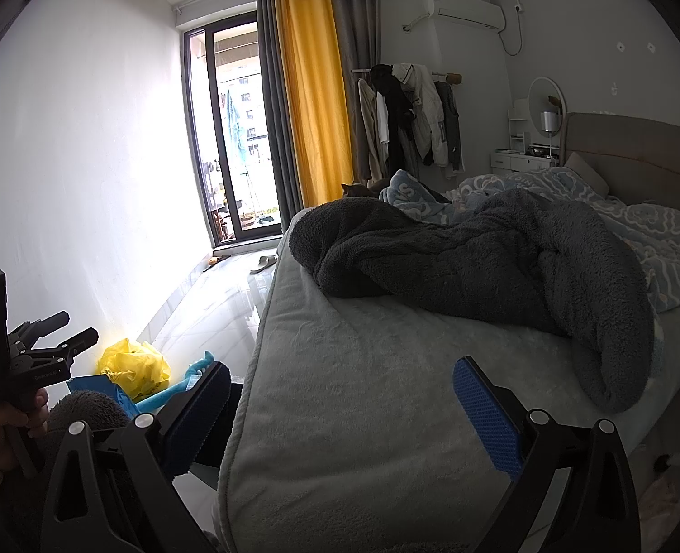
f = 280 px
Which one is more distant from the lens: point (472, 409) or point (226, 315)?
point (226, 315)

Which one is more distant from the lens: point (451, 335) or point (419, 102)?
point (419, 102)

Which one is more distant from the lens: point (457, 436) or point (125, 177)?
point (125, 177)

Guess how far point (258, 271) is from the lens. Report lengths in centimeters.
about 190.3 cm

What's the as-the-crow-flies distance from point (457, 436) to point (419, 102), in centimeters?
about 213.2 cm

